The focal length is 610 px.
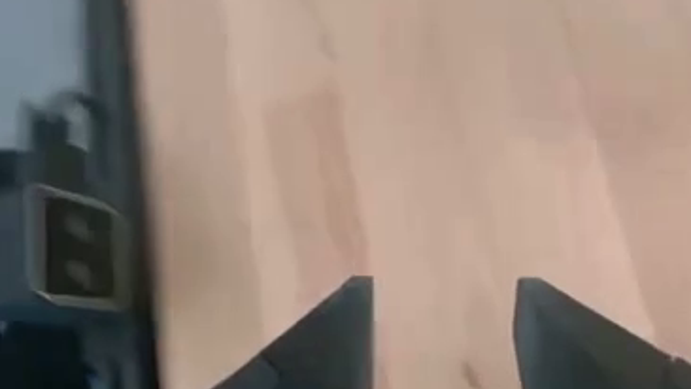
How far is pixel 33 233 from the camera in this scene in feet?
0.737

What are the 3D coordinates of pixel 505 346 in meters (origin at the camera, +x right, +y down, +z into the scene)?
(0.058, 0.055, 0.217)

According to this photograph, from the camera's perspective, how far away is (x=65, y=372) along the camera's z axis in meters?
0.272

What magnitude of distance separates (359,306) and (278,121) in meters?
0.188

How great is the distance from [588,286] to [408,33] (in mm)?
125

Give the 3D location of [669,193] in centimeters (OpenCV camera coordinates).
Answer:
(11.5, 0.0, 21.1)

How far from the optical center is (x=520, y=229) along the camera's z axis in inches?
8.84

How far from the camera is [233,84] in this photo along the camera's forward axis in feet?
0.924

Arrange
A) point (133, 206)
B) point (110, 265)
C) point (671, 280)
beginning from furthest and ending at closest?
point (133, 206) > point (110, 265) > point (671, 280)

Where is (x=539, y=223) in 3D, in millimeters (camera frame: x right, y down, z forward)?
(72, 11, 223)

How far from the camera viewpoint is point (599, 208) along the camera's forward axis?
21.7cm

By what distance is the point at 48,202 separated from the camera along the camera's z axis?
0.767 feet

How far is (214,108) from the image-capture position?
0.282m

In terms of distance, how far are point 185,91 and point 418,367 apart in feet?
0.535

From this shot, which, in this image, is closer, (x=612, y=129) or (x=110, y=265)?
(x=612, y=129)

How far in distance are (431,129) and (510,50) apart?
45 mm

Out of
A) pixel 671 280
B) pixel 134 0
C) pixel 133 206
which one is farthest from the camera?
pixel 134 0

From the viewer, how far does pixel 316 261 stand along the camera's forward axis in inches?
9.77

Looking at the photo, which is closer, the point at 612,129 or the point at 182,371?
the point at 612,129

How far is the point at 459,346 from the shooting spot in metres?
0.222

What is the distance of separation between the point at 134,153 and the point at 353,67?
11.0 cm

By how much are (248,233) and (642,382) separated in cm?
20.9

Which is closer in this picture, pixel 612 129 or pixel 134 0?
pixel 612 129
